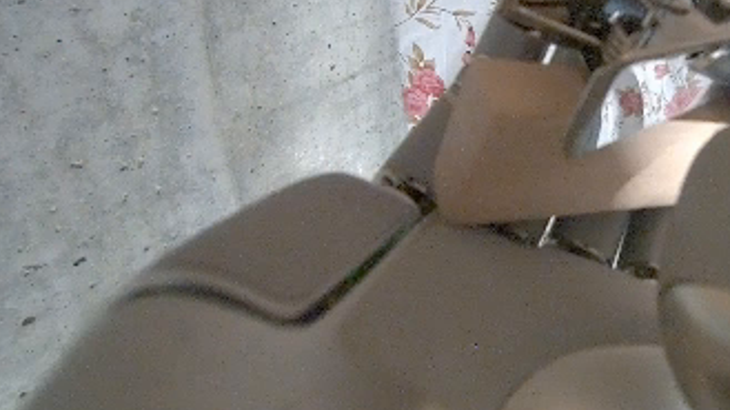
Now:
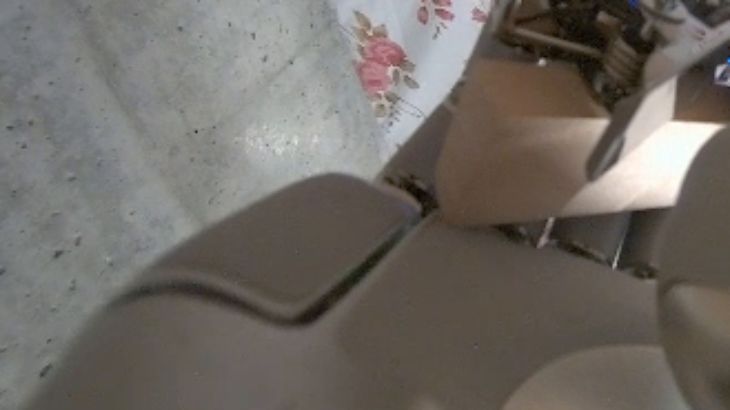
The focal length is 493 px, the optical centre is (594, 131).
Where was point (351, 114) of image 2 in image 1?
[392, 137]
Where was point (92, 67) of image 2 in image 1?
[199, 33]
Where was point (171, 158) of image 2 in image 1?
[233, 123]
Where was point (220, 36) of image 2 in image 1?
[302, 39]
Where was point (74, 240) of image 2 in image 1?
[138, 162]
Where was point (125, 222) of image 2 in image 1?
[180, 162]
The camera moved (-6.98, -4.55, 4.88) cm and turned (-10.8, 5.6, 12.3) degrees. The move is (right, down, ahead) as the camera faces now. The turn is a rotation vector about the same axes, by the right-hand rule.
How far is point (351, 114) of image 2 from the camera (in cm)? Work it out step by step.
Same point in image 1: (392, 137)
Lens distortion: small
Without the rotation = (392, 137) rotated by (10.8, -5.6, -12.3) degrees = (328, 93)
Parallax in x = 328 - 351 = -23 px
Pixels from centre = 328 - 594 = -266 px
Depth = (focal length * move right - pixels from centre * move ahead) / parallax = (493 * (-6.98) - (-266) * 4.88) / (-23) = (-3441.14 - (-1298.08)) / (-23) = -2143.06 / (-23) = 93.2 cm
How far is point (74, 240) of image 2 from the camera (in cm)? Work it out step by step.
Same point in image 1: (138, 162)
Lens distortion: small, but non-square pixels can throw off triangulation
Depth ~ 44.2 cm
